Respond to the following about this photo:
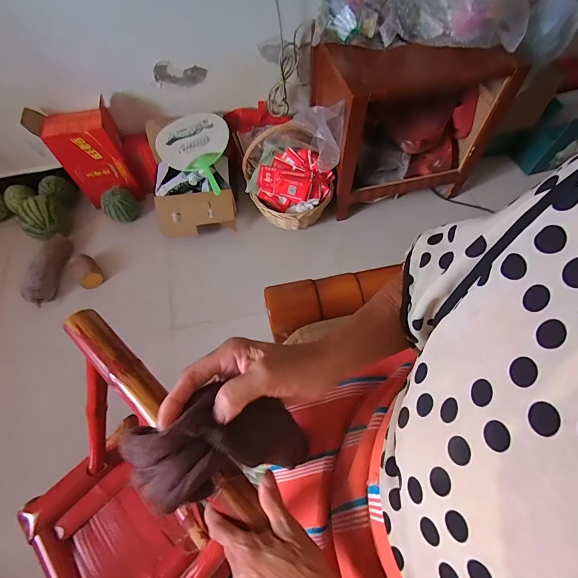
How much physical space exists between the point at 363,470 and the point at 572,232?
29.3 cm

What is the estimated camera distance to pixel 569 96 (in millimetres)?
1292

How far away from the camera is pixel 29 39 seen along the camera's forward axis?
1035 mm

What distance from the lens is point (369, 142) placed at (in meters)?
1.12

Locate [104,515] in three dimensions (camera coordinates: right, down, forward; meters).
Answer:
(-0.357, 0.440, 0.653)

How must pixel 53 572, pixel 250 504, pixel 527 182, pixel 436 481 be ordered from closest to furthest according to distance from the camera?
pixel 436 481 → pixel 250 504 → pixel 53 572 → pixel 527 182

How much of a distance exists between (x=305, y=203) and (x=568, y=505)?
3.538 ft

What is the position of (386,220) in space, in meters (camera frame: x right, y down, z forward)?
(0.387, -0.271, 1.333)

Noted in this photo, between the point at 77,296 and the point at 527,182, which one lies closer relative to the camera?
the point at 77,296

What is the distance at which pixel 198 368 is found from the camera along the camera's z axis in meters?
0.27

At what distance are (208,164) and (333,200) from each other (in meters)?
0.47

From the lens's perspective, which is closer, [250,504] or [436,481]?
[436,481]

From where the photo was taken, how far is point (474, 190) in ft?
4.47

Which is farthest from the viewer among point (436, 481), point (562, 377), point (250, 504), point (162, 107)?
point (162, 107)

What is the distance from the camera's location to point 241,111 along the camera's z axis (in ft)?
4.23

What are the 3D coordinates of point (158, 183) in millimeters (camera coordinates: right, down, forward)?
(-490, -394, 1259)

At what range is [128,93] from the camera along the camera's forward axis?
1.19 meters

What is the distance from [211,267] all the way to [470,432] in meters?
1.13

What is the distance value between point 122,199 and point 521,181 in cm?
164.3

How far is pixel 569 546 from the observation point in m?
0.15

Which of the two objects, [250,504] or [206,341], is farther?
[206,341]

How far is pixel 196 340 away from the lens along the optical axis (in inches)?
43.65

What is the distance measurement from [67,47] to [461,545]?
1474mm
